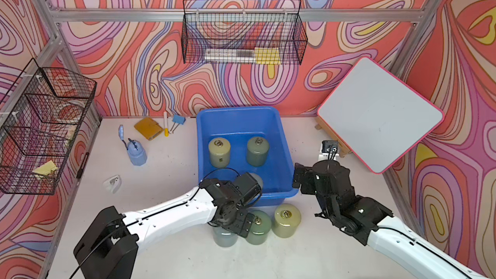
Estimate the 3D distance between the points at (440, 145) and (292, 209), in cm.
48.5
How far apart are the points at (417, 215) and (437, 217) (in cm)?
9.6
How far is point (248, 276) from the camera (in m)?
0.832
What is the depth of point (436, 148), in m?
0.876
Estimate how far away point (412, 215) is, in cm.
99.1
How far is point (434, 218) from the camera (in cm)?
89.7
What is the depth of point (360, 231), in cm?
54.2
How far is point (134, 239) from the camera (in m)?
0.450
